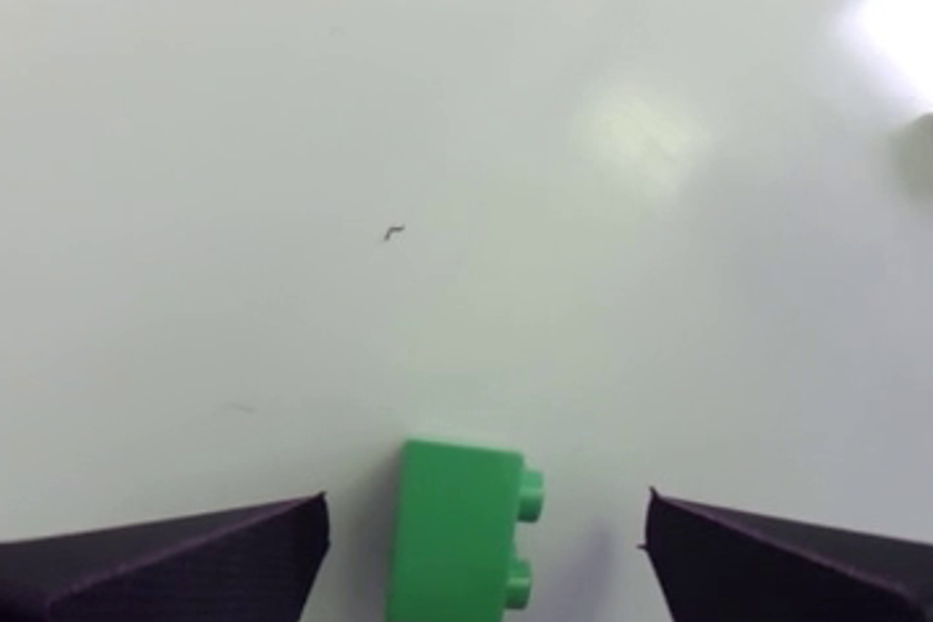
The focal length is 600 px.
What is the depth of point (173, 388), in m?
0.12
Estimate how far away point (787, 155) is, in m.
0.14
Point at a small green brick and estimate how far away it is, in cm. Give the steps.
Pixel: (453, 537)
Edge pixels: (393, 531), (515, 545)
Size in pixels = √((515 − 393)² + (545 − 531)²) = 123 px
Physical size ≈ 2.0 cm
Depth = focal length × physical size ÷ size in pixels = 600 × 2.0 ÷ 123 = 9.8 cm
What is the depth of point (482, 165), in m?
0.13
